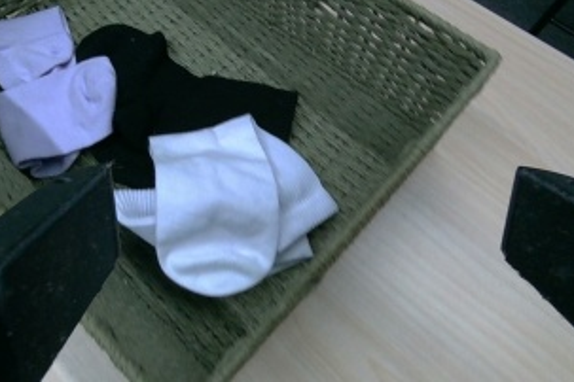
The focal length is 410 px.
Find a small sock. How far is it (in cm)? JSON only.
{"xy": [55, 110], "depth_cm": 33.9}
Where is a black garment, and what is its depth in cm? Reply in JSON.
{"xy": [169, 103], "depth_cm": 34.8}
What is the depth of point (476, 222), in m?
0.322
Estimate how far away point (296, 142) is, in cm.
34.5
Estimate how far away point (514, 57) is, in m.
0.392
